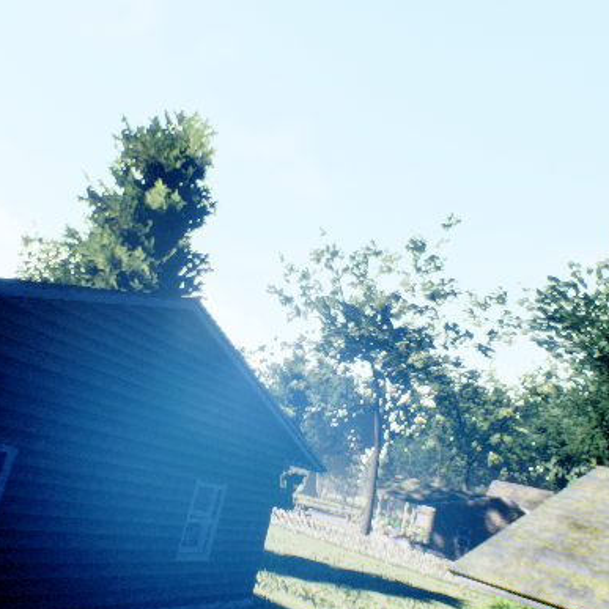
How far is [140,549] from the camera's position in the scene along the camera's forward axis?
8.65 metres

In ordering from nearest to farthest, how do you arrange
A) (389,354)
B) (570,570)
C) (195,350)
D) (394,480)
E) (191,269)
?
1. (570,570)
2. (195,350)
3. (191,269)
4. (389,354)
5. (394,480)

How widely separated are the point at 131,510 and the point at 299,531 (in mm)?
32458

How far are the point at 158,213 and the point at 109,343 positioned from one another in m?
17.8

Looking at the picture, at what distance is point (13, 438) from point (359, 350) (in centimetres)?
3253

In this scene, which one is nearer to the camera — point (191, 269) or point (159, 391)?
point (159, 391)

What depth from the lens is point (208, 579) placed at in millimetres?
10216

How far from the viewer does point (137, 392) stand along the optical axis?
8.61 metres

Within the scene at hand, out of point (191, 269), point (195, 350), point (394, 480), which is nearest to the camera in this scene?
point (195, 350)

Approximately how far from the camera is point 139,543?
8627 millimetres

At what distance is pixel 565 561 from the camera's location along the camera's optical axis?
19.3ft

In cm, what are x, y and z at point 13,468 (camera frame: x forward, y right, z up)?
(671, -417, -233)

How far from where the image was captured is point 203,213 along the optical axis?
2638cm

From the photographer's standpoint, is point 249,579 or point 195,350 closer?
point 195,350

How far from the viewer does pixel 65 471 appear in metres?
7.40

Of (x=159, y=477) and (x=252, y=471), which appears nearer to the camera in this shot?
(x=159, y=477)

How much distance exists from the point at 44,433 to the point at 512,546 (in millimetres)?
6628

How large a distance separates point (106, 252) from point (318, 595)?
54.4 feet

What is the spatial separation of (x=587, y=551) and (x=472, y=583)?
1762 millimetres

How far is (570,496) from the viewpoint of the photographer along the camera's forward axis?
27.9 ft

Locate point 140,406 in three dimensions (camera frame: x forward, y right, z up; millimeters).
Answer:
(8670, -2950, -1838)

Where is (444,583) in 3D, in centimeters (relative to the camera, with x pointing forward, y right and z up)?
(3147, 888, -1791)

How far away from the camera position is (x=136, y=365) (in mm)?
8589
